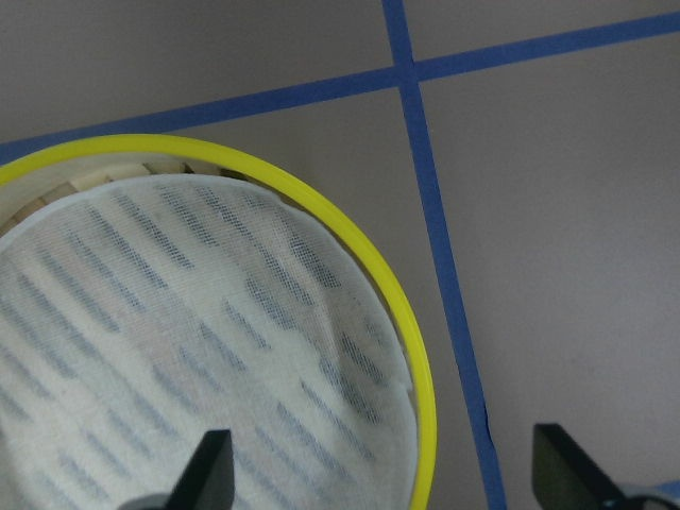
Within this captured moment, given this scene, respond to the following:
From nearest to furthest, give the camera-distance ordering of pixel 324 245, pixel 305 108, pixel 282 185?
1. pixel 282 185
2. pixel 324 245
3. pixel 305 108

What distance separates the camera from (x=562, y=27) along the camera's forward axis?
9.44 inches

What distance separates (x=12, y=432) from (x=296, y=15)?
0.763 ft

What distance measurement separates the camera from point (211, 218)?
0.708ft

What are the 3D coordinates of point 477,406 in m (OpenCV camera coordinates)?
(0.066, 0.078, 0.249)

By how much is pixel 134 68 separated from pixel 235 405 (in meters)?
0.17

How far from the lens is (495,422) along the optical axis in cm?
24.9

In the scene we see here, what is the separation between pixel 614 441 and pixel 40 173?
295mm

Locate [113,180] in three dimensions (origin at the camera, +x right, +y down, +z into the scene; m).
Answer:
(-0.101, -0.031, 0.213)

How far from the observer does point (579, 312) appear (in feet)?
0.82

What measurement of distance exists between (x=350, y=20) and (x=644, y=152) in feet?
0.53

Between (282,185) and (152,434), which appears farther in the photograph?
(152,434)

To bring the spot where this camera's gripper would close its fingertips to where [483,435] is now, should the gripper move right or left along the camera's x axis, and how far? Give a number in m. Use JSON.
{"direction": "right", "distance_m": 0.059}

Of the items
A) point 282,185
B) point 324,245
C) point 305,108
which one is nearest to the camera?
point 282,185

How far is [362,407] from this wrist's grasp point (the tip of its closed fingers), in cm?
6.5

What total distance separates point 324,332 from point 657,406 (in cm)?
17.9

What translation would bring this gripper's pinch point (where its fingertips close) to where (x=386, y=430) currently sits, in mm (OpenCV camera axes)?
(7, 21, 64)

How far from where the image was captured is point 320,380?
22.2cm

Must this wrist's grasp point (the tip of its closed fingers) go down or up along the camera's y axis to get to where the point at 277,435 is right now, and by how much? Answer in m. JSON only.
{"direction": "down", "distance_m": 0.023}

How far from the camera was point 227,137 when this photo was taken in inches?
9.32

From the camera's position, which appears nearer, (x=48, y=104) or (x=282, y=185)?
(x=282, y=185)

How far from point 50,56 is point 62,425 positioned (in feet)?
0.56

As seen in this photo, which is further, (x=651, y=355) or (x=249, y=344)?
(x=651, y=355)

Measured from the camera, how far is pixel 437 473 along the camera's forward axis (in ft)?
0.82

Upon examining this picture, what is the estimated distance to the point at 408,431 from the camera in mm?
222

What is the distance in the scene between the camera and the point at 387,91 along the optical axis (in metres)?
0.24

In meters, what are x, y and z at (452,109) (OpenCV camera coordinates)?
(0.052, -0.069, 0.240)
